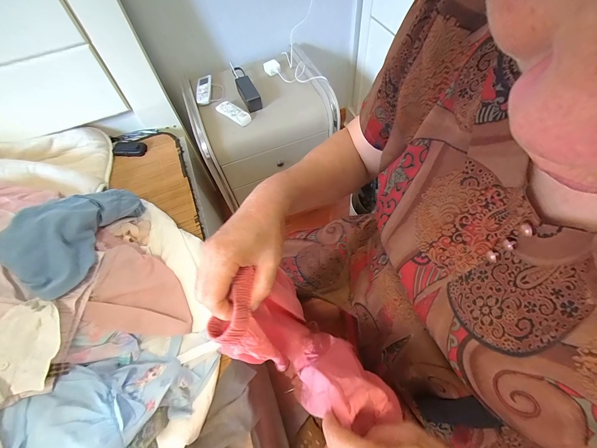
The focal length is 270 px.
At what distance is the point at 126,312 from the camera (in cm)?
57.3

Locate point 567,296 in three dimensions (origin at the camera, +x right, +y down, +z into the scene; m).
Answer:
(0.170, 0.046, 0.171)

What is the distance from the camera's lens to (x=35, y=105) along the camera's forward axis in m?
0.803

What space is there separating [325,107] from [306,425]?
0.994 meters

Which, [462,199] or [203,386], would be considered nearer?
[462,199]

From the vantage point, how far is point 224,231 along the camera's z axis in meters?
0.256

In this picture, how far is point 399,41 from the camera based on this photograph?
0.839 feet

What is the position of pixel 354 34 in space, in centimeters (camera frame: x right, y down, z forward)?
(23.1, -77.9, 109.4)

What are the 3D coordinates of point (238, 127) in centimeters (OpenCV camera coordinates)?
(-19.7, -32.0, 88.7)

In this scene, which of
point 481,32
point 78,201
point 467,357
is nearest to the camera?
point 481,32

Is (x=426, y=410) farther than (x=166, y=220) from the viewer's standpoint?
No

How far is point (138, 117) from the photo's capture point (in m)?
0.924

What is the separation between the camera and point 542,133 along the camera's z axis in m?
0.066

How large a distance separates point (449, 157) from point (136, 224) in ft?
2.392

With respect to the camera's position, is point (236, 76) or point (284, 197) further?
point (236, 76)

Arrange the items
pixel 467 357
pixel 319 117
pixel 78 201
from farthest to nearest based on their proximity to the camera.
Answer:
1. pixel 319 117
2. pixel 78 201
3. pixel 467 357

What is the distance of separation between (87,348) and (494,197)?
703 millimetres

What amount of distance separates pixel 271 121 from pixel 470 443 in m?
0.891

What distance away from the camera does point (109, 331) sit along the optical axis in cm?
55.6

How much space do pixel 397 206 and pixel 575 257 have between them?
0.136 m

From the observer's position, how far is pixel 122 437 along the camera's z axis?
417 millimetres

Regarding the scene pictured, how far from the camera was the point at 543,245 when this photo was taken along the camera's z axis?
0.183 meters

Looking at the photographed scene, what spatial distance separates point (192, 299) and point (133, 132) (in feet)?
2.322
